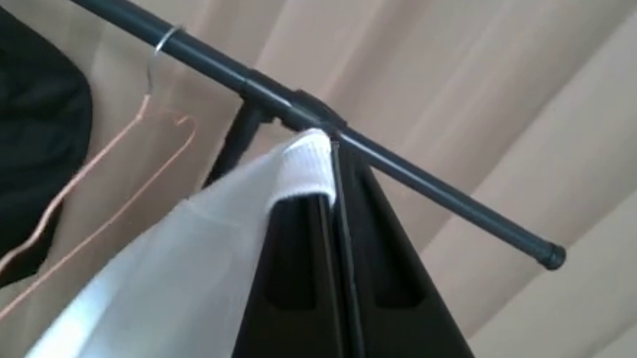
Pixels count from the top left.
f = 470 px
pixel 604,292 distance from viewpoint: 0.733 m
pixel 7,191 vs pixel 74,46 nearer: pixel 7,191
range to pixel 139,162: 0.769 m
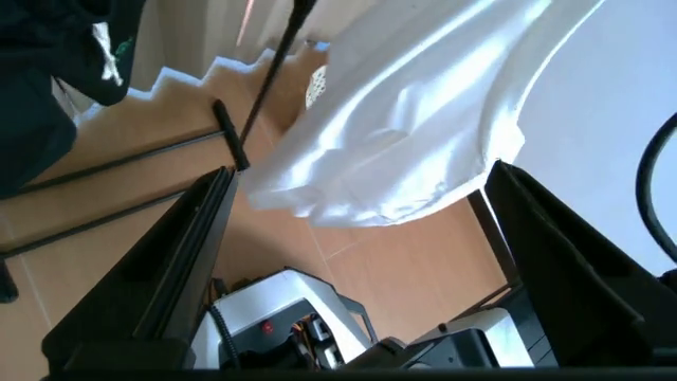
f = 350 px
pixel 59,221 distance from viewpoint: 1.022 m
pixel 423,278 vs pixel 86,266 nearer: pixel 86,266
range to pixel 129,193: 1.121 m
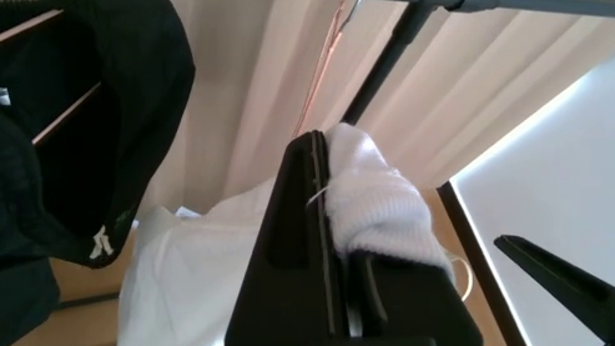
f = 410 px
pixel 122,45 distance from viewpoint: 0.457 m
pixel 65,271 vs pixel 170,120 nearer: pixel 170,120
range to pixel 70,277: 1.233 m
